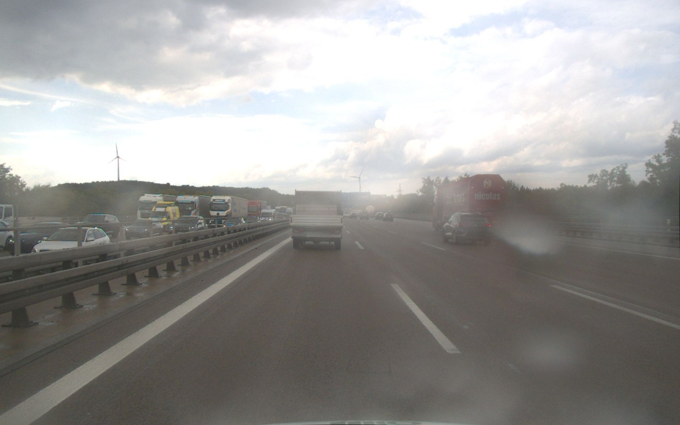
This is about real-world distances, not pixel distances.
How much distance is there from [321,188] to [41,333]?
17217 mm

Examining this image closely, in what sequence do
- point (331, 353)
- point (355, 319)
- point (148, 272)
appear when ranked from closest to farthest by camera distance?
1. point (331, 353)
2. point (355, 319)
3. point (148, 272)

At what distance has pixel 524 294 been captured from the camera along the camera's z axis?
10594mm

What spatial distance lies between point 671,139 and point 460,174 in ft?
133

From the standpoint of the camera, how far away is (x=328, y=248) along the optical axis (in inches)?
915

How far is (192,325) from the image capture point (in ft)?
24.3

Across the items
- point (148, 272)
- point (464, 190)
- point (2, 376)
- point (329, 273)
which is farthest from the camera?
point (464, 190)

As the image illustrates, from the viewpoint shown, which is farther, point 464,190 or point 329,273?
point 464,190

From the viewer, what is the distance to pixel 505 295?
1040 cm

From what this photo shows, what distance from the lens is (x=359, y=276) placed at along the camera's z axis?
43.8 ft

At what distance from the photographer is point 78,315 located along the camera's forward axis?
745cm

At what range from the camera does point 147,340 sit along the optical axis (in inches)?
257

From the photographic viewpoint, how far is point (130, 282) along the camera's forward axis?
10833 millimetres

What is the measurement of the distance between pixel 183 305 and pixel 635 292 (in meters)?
8.30

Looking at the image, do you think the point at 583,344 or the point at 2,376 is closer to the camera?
the point at 2,376

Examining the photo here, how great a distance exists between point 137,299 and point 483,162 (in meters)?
31.5

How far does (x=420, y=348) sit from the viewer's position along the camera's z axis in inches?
246

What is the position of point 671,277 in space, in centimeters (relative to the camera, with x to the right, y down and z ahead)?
(769, 153, 1350)

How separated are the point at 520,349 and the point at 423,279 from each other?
6.51 m

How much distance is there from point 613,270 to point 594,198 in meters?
58.9

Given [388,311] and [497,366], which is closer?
[497,366]

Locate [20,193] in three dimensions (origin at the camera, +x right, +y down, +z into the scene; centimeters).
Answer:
(-4239, -197, 7457)

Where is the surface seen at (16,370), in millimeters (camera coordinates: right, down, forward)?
(-2966, 1392, 5158)
